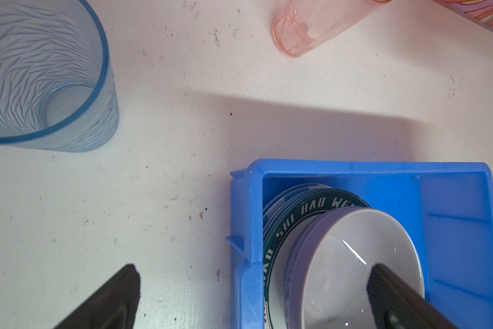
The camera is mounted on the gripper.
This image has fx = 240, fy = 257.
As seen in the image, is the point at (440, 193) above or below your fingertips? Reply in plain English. In the image, the point at (440, 193) is above the fingertips.
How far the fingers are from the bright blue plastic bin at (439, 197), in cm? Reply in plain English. Close to 41.3 centimetres.
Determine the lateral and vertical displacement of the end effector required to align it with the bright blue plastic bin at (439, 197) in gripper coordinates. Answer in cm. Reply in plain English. You'd move 29.6 centimetres to the right and 15.8 centimetres down.
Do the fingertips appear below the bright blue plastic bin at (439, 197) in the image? Yes.
